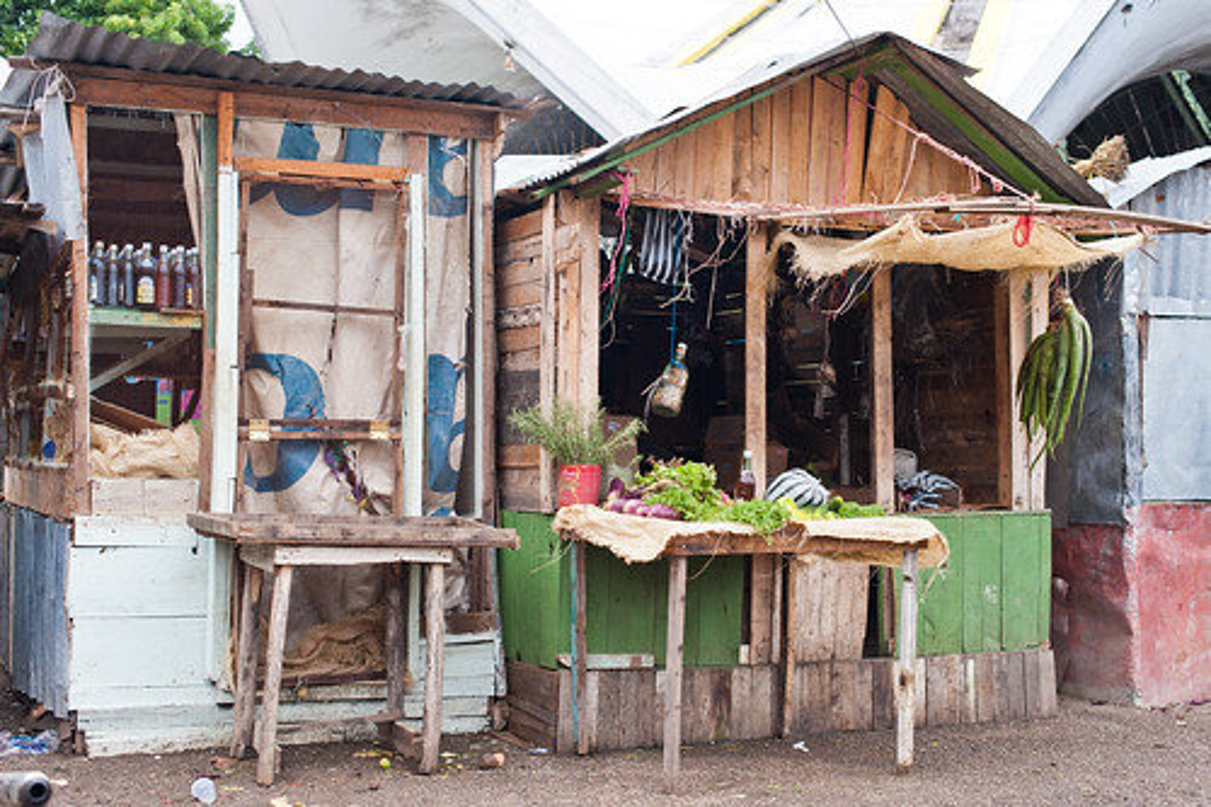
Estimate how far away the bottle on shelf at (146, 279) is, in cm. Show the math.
Opposite edges: (144, 242), (146, 308)
Actual size ≈ 37.1 cm
Size in the image = √((146 − 144)² + (308 − 242)²) = 66 px
Focal length ≈ 1370 px
Depth = focal length × actual size ÷ size in the image = 1370 × 37.1 ÷ 66 = 770.1 cm
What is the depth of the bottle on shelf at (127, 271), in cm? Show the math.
Opposite edges: (127, 243), (126, 307)
Actual size ≈ 35.7 cm
Size in the image = √((127 − 126)² + (307 − 243)²) = 64 px
Depth = focal length × actual size ÷ size in the image = 1370 × 35.7 ÷ 64 = 764.2 cm
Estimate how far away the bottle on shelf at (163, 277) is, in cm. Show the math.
Opposite edges: (164, 245), (164, 309)
Actual size ≈ 36.4 cm
Size in the image = 309 − 245 = 64 px
Depth = focal length × actual size ÷ size in the image = 1370 × 36.4 ÷ 64 = 779.2 cm
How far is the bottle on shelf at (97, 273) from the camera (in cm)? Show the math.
Opposite edges: (97, 240), (97, 305)
Actual size ≈ 36.2 cm
Size in the image = 305 − 240 = 65 px
Depth = focal length × actual size ÷ size in the image = 1370 × 36.2 ÷ 65 = 763.0 cm
